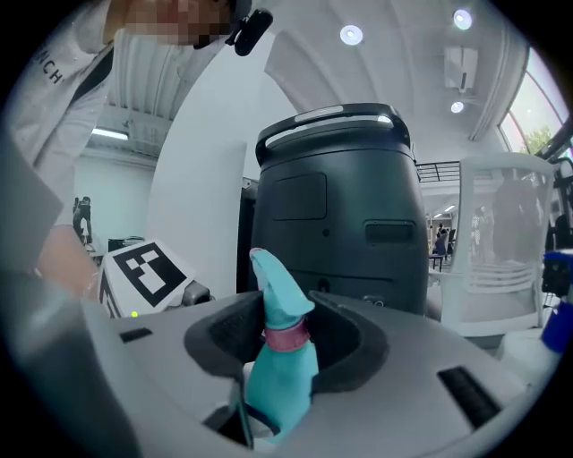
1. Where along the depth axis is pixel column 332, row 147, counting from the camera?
12.7 inches from the camera.
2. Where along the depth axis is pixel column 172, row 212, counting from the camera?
10.0 inches from the camera.
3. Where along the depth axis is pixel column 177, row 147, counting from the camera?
9.8 inches from the camera.
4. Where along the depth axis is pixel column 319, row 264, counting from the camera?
12.2 inches from the camera.
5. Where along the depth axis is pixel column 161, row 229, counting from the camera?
9.3 inches from the camera.
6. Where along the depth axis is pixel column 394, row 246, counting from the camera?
9.8 inches from the camera.
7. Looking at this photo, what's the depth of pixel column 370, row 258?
It's roughly 10.4 inches from the lens.
